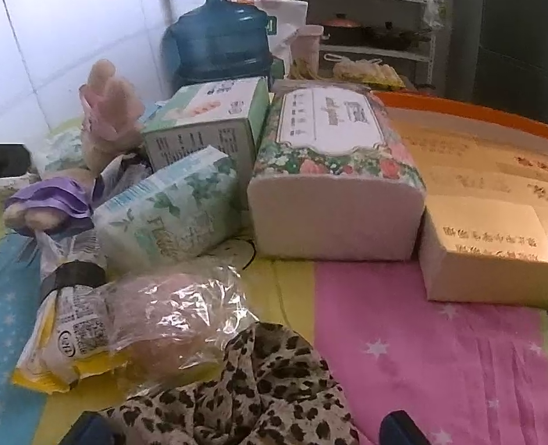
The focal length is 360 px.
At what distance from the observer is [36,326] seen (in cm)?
13.6

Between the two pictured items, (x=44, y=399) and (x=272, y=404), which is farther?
(x=44, y=399)

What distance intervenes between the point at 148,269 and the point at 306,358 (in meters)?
0.10

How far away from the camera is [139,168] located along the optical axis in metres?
0.24

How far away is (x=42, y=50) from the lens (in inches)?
17.27

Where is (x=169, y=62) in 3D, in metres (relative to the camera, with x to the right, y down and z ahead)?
(-0.277, -0.470, 0.916)

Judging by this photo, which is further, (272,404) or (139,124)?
(139,124)

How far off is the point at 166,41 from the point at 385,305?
3.167 feet

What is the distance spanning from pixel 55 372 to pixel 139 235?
77mm

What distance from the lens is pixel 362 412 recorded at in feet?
0.42

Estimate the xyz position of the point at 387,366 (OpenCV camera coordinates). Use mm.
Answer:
(52, 61, 143)

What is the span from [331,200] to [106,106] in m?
0.17

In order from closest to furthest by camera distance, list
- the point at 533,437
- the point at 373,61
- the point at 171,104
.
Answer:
1. the point at 533,437
2. the point at 171,104
3. the point at 373,61

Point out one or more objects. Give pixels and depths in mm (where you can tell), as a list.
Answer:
- orange-rimmed open box (541,214): 216 mm
- yellow packet (64,348): 134 mm
- blue water jug (221,43)
- clear plastic bag (181,319)
- floral tissue pack (332,174): 161 mm

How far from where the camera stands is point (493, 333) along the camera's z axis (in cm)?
15.1

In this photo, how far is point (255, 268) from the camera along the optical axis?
19.3 cm

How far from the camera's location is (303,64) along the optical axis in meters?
1.35

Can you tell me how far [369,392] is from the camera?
0.13m
